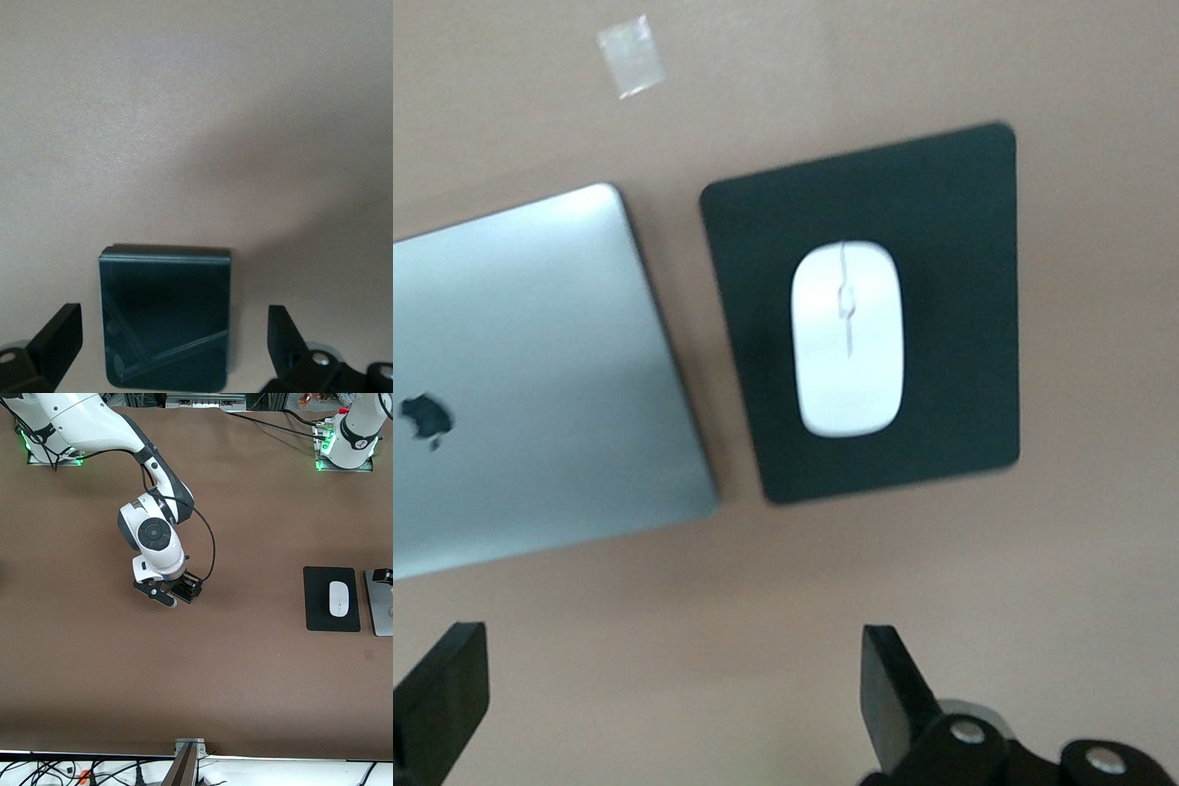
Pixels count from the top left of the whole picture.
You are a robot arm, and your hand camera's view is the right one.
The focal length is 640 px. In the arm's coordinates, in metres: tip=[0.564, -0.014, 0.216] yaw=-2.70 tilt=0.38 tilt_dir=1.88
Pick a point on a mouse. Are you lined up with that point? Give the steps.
Mouse: at (845, 338)
Going straight down, the gripper lands at: (714, 331)
Offset right in the image ≈ 0.072 m
Offset up in the image ≈ 0.000 m
Image right, in the arm's axes = (cos(yaw), sin(yaw)) = (cos(-2.70), sin(-2.70)) = (-0.904, -0.427)
Image up, in the arm's axes = (-sin(yaw), cos(yaw)) = (0.427, -0.904)
Move = offset right × image right + offset up × image up = 0.072 × (-0.904, -0.427) + 0.000 × (0.427, -0.904) = (-0.065, -0.031) m
New position = tip + move = (0.564, -0.014) + (-0.065, -0.031) = (0.499, -0.045) m
Length of the move = √((-0.065)² + (-0.031)²) = 0.072 m
Lined up (within 0.02 m)? 0.072 ≥ 0.02, so no
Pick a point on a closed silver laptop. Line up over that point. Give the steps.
Closed silver laptop: at (449, 395)
Going straight down, the gripper lands at: (714, 331)
Offset right in the image ≈ -0.157 m
Offset up in the image ≈ -0.032 m
Image right, in the arm's axes = (cos(yaw), sin(yaw)) = (cos(-2.70), sin(-2.70)) = (-0.904, -0.427)
Image up, in the arm's axes = (-sin(yaw), cos(yaw)) = (0.427, -0.904)
Move = offset right × image right + offset up × image up = -0.157 × (-0.904, -0.427) + (-0.032) × (0.427, -0.904) = (0.128, 0.096) m
New position = tip + move = (0.564, -0.014) + (0.128, 0.096) = (0.692, 0.082) m
Length of the move = √(0.128² + 0.096²) = 0.160 m
Lined up already (within 0.02 m)? 0.160 ≥ 0.02, so no
